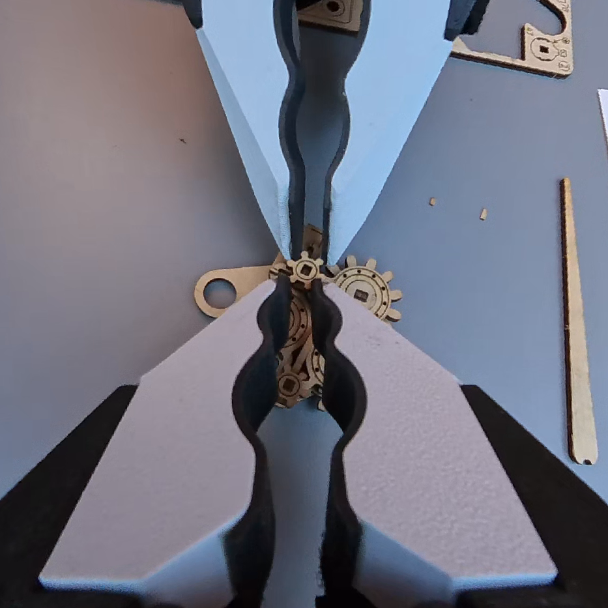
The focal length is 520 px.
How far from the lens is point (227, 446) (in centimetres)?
8.2

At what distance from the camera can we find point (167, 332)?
164 millimetres

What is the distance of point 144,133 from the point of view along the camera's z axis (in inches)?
7.19

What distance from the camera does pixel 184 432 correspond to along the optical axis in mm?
85

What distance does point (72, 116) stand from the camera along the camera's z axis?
180mm

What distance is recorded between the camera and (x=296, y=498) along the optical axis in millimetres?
155

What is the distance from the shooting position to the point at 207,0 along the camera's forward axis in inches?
5.18

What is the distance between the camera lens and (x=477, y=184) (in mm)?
197

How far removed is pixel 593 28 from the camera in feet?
0.745
